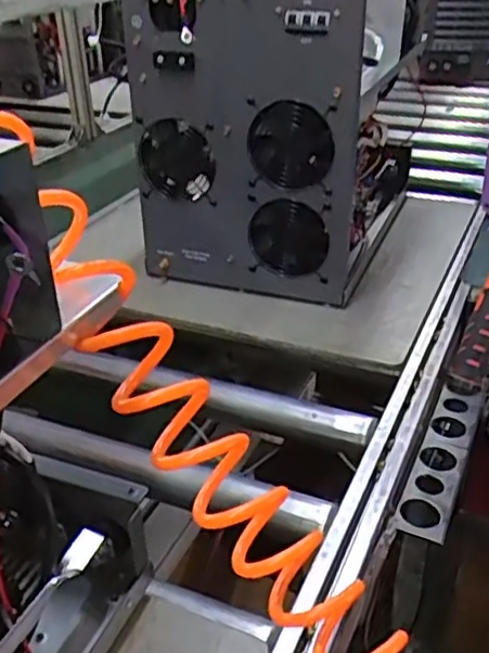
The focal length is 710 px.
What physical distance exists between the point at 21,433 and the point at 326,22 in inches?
22.10

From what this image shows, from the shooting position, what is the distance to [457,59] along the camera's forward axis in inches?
73.38

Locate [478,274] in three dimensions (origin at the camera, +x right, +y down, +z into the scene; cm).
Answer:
(34.6, -7.6, 104.6)

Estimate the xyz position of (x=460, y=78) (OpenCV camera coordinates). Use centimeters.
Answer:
(55.8, -63.9, 185.6)

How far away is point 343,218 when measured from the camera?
3.106ft

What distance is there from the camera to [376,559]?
2.111 ft

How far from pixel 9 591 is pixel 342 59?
62.6 cm

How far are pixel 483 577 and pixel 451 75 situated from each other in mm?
1259

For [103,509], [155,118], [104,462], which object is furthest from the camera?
[155,118]

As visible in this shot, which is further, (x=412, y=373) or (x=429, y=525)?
(x=412, y=373)

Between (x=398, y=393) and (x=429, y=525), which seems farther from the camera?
(x=398, y=393)

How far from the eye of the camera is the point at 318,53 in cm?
78.3

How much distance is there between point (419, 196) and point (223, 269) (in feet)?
1.654

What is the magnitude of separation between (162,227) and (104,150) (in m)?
0.637

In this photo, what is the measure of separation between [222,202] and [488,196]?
442 millimetres

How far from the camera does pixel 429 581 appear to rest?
125.3cm

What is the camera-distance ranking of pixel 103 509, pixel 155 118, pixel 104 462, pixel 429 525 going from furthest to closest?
pixel 155 118 → pixel 104 462 → pixel 429 525 → pixel 103 509

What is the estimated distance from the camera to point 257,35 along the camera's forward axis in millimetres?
810

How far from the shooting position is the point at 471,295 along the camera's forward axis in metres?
0.975

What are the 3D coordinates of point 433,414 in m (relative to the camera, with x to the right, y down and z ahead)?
(0.220, 0.103, 0.820)

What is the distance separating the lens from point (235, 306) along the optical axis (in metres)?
0.946

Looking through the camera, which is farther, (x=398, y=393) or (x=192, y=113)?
(x=192, y=113)

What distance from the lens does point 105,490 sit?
55.7 cm
